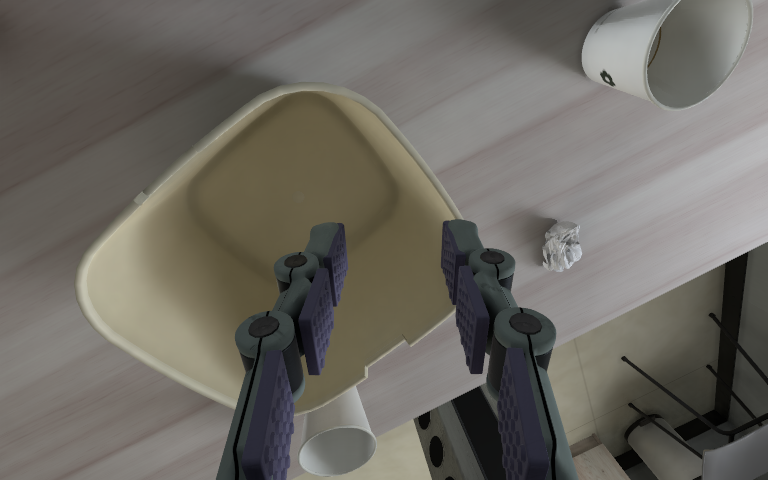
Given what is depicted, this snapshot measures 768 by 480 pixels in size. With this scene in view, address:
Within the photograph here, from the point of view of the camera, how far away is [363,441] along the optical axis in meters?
0.38

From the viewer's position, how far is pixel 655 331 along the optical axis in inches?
68.85

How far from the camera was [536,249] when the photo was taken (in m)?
0.38

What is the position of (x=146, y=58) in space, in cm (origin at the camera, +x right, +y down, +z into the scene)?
(-15.2, -11.6, 23.5)

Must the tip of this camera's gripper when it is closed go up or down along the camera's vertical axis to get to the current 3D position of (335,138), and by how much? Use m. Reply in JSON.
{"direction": "up", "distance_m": 0.088}

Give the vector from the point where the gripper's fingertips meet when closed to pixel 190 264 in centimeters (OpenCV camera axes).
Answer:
(-13.7, 0.6, 11.2)

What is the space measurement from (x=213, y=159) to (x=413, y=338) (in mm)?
188

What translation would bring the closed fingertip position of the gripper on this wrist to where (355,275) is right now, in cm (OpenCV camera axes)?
(-2.7, 1.8, 15.5)

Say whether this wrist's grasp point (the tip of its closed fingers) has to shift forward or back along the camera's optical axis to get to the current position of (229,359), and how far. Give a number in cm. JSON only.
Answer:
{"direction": "forward", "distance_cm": 9.3}

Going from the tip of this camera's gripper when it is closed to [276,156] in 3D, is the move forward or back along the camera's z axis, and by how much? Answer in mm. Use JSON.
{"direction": "forward", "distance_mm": 137}

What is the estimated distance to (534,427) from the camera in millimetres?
69

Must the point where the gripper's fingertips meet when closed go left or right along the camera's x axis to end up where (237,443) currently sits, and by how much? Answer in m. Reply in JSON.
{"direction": "left", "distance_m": 0.031}

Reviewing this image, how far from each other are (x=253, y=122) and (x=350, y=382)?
7.39 inches

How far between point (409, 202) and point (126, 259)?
0.604ft

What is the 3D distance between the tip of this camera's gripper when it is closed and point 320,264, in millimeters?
29

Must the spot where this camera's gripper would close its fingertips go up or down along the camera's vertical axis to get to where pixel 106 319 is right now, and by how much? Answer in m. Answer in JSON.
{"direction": "down", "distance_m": 0.028}

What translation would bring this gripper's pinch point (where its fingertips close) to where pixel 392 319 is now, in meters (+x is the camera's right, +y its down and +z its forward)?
(0.002, 0.042, 0.102)

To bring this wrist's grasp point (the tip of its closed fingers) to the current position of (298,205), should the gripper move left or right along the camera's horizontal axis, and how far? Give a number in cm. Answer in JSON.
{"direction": "left", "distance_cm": 7.3}

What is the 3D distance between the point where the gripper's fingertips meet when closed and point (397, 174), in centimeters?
14.1

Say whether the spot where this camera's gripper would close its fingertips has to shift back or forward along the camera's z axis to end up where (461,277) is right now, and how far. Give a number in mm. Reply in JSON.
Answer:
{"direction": "back", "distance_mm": 24}
